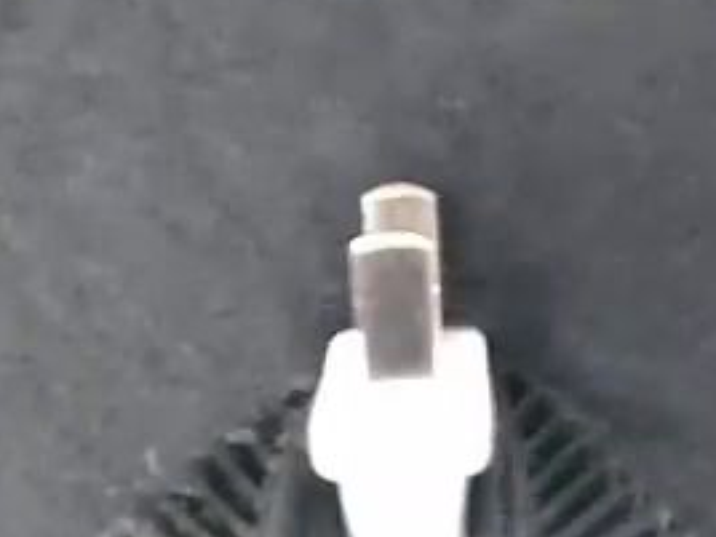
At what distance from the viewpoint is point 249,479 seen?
106mm

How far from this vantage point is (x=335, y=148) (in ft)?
0.352

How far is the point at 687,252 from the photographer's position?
108 mm

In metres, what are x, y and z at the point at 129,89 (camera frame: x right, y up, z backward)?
(-0.020, 0.016, -0.107)

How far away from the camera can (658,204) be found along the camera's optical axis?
0.350 ft

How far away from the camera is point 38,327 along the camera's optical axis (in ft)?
0.378

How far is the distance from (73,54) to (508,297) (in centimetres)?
4.4

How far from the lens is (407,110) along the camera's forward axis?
10.6 cm

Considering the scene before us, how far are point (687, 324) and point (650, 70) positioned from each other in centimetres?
2.4

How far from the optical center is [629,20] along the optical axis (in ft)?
0.332

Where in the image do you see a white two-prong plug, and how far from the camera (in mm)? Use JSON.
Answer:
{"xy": [399, 396], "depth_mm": 105}

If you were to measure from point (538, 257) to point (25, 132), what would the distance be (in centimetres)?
4.7

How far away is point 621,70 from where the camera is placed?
0.103 m

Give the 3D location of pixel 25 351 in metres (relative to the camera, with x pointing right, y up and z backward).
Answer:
(-0.031, -0.008, -0.116)
